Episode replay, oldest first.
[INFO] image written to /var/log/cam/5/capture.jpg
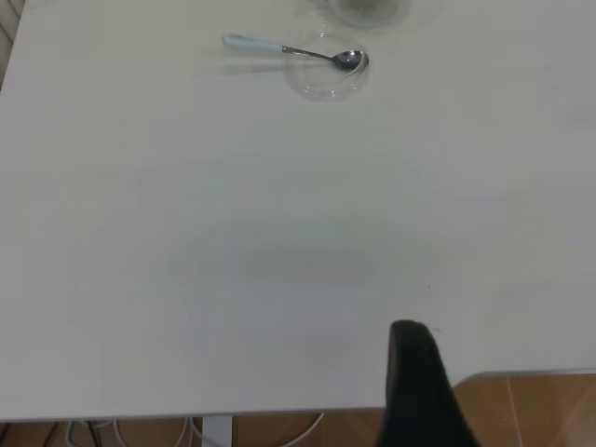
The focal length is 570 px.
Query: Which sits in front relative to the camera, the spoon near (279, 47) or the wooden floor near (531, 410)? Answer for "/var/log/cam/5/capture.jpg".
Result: spoon
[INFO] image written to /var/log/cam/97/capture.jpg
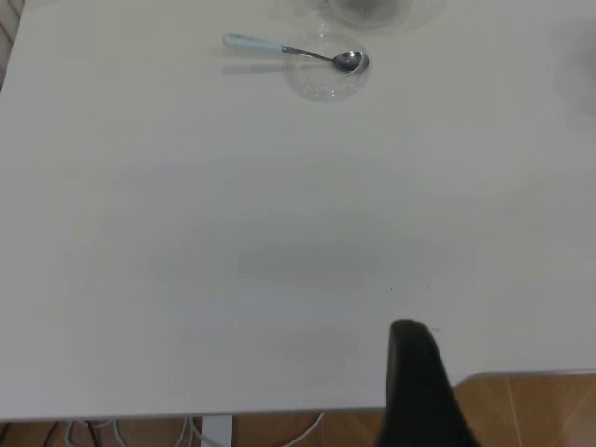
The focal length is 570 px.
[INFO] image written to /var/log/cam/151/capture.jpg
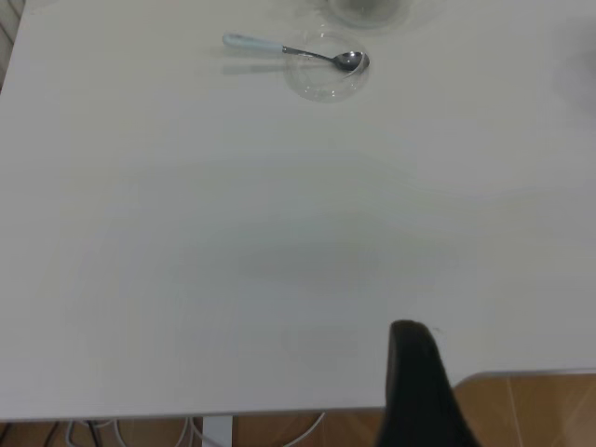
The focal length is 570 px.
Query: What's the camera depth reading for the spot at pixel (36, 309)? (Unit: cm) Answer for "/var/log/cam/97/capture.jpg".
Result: 48.1
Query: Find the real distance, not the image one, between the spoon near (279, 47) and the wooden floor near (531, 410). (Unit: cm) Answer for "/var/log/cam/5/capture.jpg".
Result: 98.5
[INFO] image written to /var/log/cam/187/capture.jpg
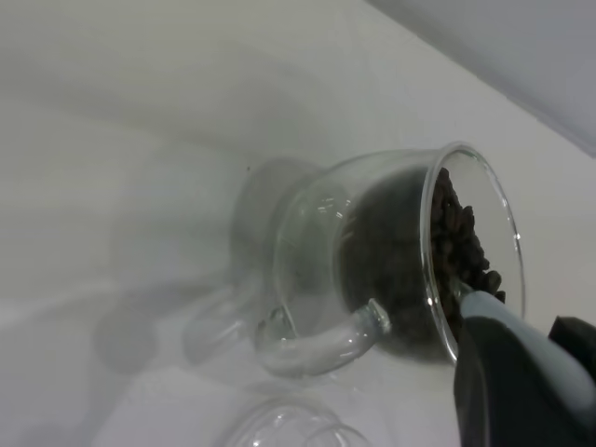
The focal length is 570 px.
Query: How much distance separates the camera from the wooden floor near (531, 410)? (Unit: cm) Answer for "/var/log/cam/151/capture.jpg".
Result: 121.7
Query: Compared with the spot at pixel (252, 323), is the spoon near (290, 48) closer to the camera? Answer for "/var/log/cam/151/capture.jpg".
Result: No
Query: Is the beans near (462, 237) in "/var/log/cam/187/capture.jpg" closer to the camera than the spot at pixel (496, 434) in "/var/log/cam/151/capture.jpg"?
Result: Yes
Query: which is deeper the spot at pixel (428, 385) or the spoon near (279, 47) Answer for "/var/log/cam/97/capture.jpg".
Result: spoon near (279, 47)
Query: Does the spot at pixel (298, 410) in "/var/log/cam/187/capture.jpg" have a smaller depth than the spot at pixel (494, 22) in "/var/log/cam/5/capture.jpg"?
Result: Yes
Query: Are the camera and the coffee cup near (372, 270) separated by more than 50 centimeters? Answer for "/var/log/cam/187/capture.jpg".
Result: No
